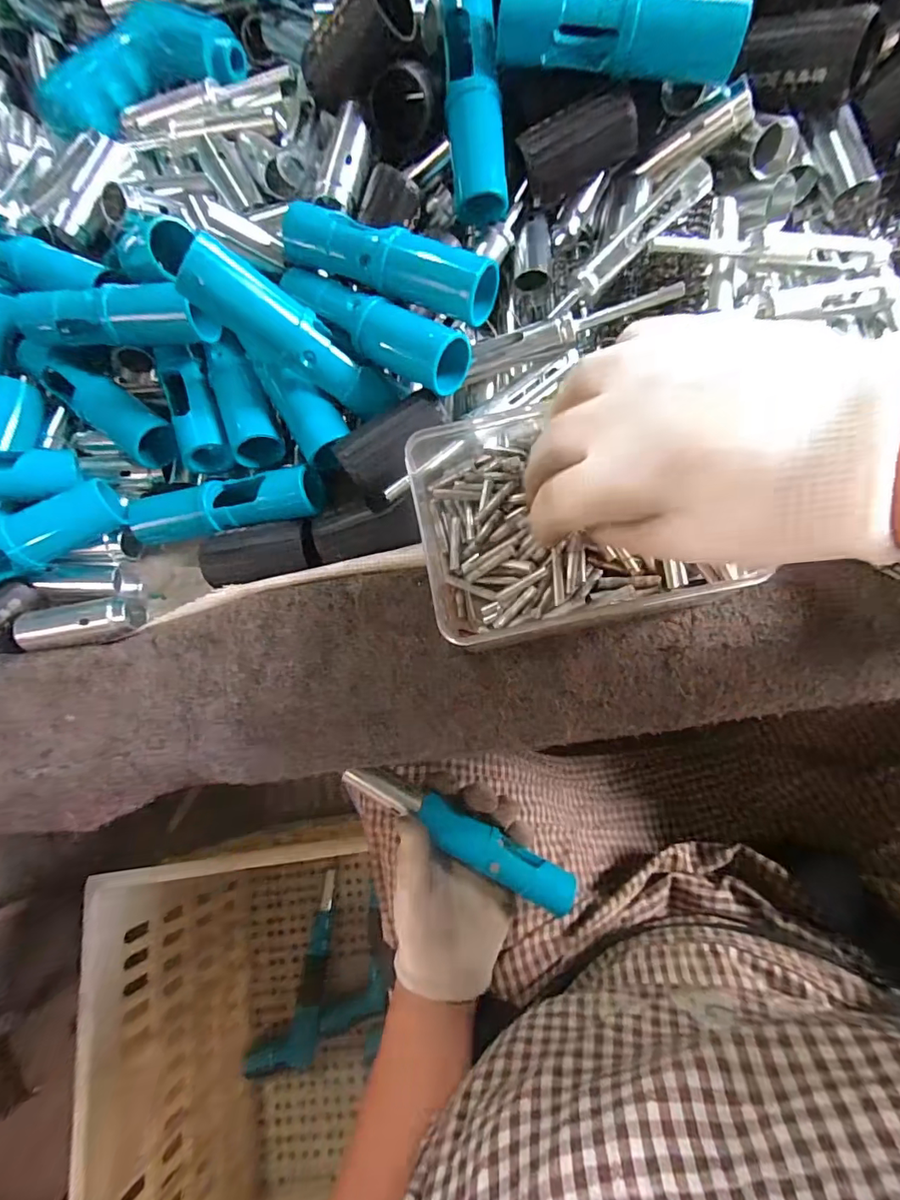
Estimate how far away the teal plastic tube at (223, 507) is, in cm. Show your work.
Opposite edges: (125, 527), (317, 486)
Actual span ≈ 11.7 cm
Apparent span = √((317 − 125)² + (527 − 486)²) = 196 px
Focal length ≈ 510 px
Distance from the camera = focal length × actual span / apparent span = 510 × 11.7 / 196 = 30.4 cm
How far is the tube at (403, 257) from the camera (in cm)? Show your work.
Opposite edges: (282, 226), (496, 296)
Actual span ≈ 11.7 cm
Apparent span = √((496 − 282)² + (296 − 226)²) = 225 px
Distance from the camera = focal length × actual span / apparent span = 510 × 11.7 / 225 = 26.5 cm
